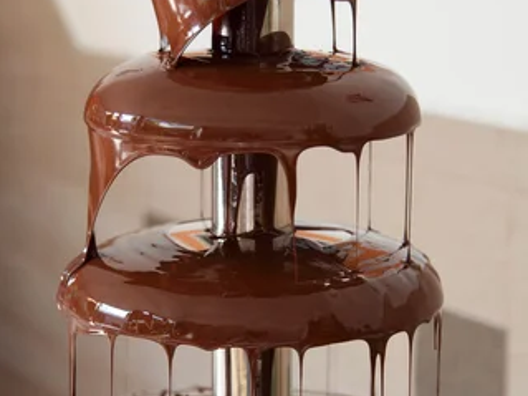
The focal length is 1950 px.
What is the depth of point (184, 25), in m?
1.316
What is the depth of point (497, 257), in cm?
181.7
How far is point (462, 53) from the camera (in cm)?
184.7
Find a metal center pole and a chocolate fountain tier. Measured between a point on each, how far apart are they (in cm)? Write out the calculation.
Metal center pole: pixel (255, 229), depth ≈ 139.1 cm
Chocolate fountain tier: pixel (254, 289), depth ≈ 129.6 cm
Difference across the image ≈ 3.4 cm
Depth difference = 139.1 - 129.6 = 9.5 cm
Distance = sqrt(difference across the image^2 + depth difference^2) = sqrt(3.4^2 + 9.5^2) = 10.1 cm
